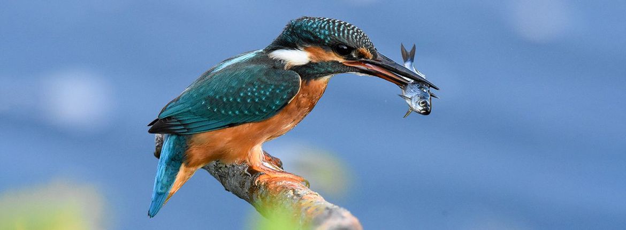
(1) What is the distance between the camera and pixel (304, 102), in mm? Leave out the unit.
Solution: 513
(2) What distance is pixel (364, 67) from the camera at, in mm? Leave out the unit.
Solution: 495
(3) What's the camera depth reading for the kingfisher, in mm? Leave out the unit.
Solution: 505
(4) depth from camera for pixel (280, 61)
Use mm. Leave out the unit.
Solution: 508
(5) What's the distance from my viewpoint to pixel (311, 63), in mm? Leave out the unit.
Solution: 503
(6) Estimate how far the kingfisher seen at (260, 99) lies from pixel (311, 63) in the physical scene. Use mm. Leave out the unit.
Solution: 32
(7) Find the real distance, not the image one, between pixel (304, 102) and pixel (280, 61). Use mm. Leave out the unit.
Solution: 25
